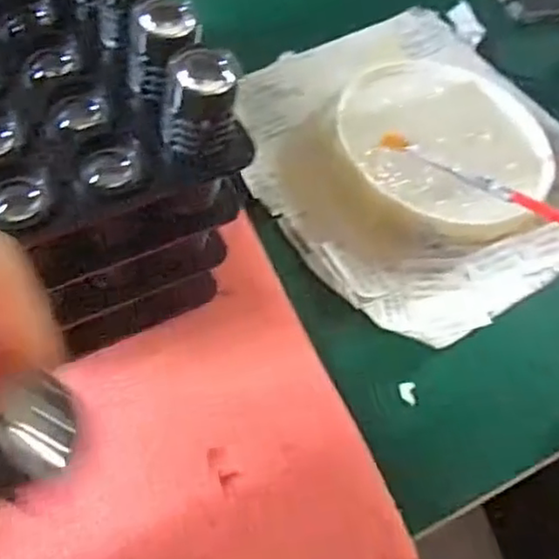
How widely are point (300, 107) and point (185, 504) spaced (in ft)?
0.764

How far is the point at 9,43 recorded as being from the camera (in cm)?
22.4

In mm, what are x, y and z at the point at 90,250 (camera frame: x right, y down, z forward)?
(-66, -10, 219)

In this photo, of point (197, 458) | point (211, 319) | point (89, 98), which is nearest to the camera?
point (89, 98)

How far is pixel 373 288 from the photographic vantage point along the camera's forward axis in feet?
1.108

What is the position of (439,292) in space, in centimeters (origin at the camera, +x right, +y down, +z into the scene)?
(7.8, 0.5, 34.6)

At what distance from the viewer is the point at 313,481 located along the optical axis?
277 millimetres

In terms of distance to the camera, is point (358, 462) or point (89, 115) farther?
point (358, 462)

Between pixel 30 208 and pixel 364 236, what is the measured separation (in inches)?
7.83

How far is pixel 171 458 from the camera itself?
268mm

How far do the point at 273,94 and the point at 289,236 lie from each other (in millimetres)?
102

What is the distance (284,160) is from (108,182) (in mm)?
173

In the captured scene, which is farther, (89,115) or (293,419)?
(293,419)

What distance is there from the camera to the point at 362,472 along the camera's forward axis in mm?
281

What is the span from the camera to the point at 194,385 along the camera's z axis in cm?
28.3

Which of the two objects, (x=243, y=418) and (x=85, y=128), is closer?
(x=85, y=128)

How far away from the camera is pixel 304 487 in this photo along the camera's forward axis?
27.6cm

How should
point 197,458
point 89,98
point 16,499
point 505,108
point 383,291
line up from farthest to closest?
point 505,108 > point 383,291 > point 197,458 > point 16,499 > point 89,98

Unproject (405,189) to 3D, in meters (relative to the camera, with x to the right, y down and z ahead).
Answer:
(0.066, -0.050, 0.364)

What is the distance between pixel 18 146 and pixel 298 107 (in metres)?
0.217

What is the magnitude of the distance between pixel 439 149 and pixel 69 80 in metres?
0.224

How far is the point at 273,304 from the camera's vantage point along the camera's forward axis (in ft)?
1.024

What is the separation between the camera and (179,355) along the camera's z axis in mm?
287
